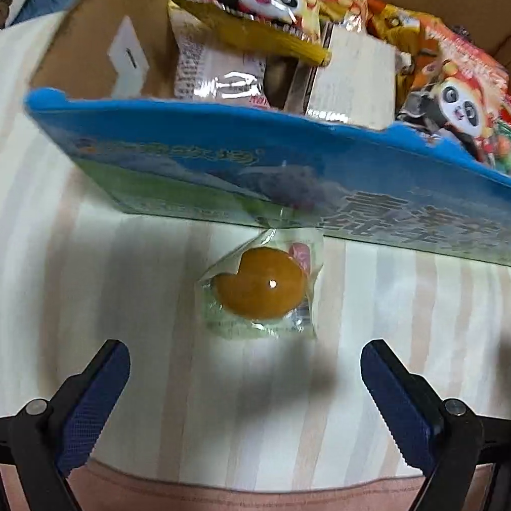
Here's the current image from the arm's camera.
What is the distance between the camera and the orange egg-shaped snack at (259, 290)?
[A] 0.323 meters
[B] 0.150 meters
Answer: B
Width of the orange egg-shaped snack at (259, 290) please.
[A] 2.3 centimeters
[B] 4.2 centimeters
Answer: B
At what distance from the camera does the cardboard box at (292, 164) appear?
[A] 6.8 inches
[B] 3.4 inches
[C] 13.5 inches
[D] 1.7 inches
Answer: B
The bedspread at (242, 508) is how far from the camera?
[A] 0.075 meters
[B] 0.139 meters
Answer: B
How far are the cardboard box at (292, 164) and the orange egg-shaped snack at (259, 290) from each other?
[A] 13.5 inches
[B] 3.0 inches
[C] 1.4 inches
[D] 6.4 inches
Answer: B
